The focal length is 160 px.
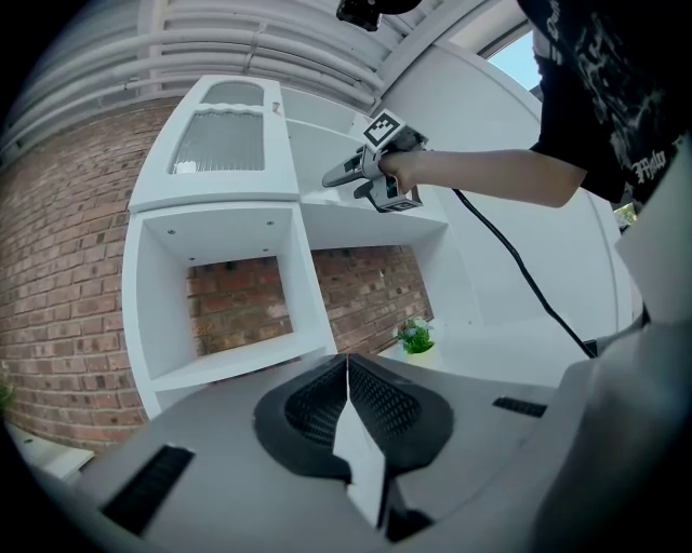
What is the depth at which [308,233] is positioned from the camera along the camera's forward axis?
0.429 m

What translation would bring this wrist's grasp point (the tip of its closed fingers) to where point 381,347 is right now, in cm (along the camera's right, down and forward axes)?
(14.8, 26.2, 55.9)

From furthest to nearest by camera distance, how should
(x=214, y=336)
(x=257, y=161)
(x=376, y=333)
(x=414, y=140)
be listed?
(x=376, y=333)
(x=214, y=336)
(x=257, y=161)
(x=414, y=140)

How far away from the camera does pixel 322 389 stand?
0.257 feet

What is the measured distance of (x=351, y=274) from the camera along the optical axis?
69.6 centimetres

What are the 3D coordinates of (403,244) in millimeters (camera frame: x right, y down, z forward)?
(309, -163, 827)

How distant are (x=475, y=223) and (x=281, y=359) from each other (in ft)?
2.717

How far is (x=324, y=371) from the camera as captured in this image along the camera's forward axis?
0.273ft

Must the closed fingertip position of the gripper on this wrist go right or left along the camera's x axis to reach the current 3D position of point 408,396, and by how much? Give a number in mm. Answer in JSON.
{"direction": "right", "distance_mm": 19}

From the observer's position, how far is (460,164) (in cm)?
17.1

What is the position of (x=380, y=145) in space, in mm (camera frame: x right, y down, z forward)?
(53, -199, 207)

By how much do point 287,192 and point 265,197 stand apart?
0.039 metres

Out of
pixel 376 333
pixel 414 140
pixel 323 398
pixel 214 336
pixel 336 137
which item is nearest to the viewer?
pixel 323 398

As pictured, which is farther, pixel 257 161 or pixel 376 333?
pixel 376 333

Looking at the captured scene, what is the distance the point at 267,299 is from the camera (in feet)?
1.611

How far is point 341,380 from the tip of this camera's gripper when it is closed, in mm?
24

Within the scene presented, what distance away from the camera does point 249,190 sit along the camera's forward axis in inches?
8.98

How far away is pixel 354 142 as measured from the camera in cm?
48.6

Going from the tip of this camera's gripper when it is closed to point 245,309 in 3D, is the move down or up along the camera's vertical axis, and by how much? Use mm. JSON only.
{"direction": "down", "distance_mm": 51}

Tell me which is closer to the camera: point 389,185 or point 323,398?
point 323,398

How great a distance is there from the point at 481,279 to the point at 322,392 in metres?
0.795

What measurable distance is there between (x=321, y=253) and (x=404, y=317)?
1.728 feet

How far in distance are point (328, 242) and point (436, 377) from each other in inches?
19.55

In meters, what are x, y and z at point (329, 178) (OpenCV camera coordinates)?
(-0.033, -0.196, 0.301)

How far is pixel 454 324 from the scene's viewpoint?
706 mm

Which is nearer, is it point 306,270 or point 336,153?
point 306,270

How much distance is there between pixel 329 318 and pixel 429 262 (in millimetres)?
572
